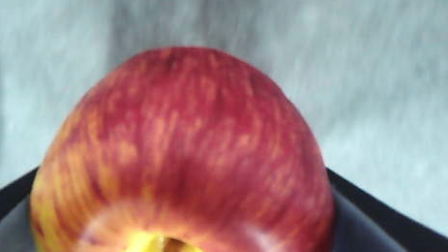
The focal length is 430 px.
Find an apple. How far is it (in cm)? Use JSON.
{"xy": [183, 164], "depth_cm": 7.9}
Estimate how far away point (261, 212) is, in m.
0.081
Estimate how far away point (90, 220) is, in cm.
8.3
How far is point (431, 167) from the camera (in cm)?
15.1
